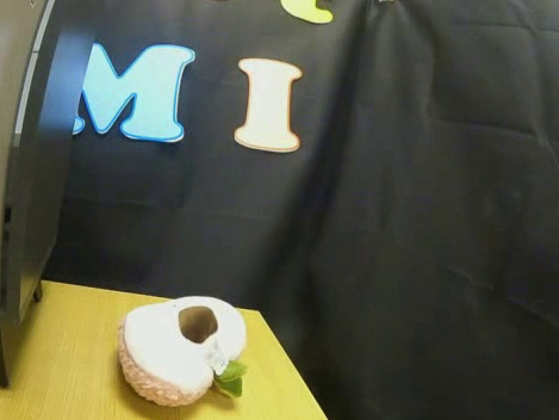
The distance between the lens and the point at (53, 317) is 20 inches.
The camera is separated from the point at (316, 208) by 39 inches.
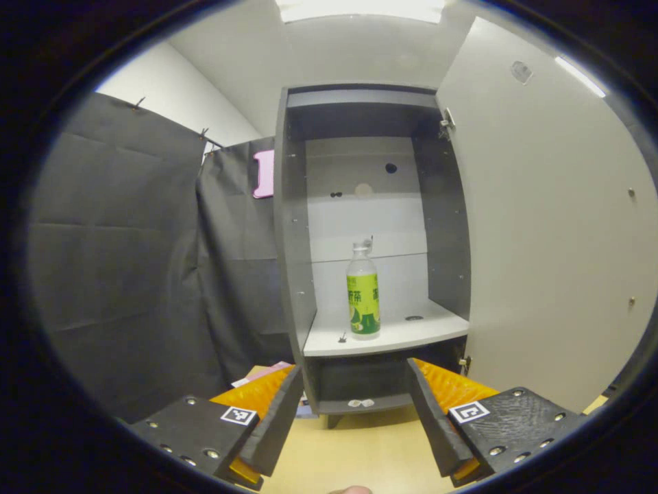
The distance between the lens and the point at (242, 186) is 43 inches.
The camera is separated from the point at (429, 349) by 25 inches.
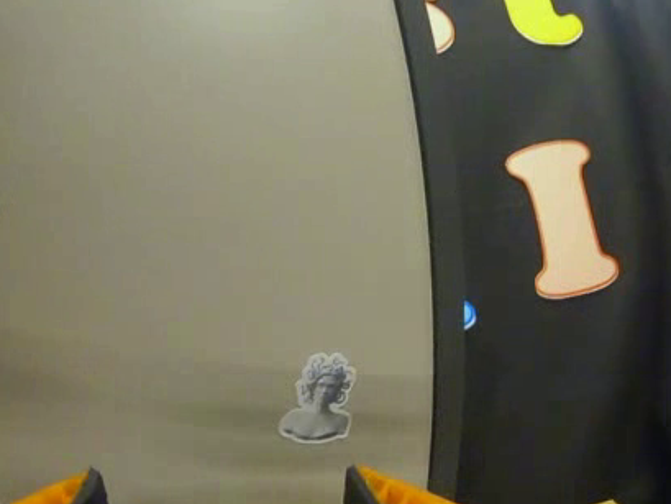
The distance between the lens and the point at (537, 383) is 32 inches.
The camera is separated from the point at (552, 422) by 32 inches.
